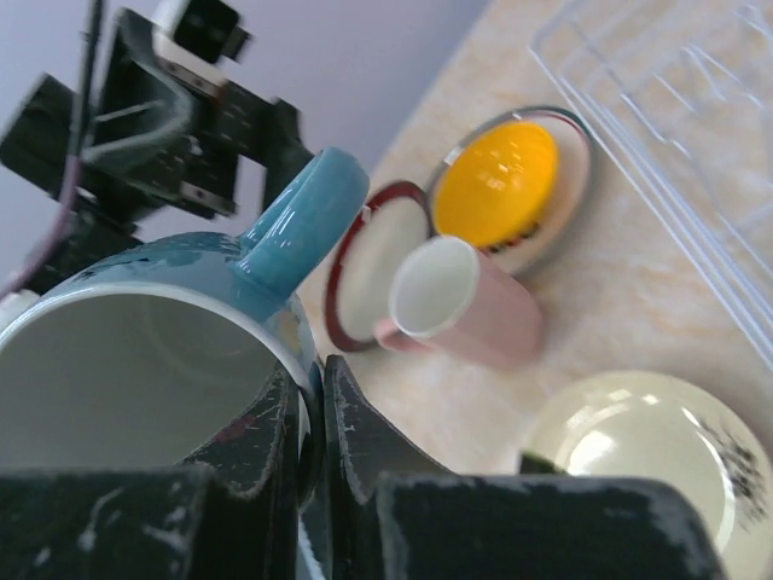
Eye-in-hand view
Question: Actual length of the pink cup, please. [centimetres] Just the number.
Answer: 12.2

Question: Check which of the yellow bowl and the pink cup is farther from the camera.
Answer: yellow bowl

Question: From this photo, how wide is the pink cup? [centimetres] Just the number.
Answer: 8.0

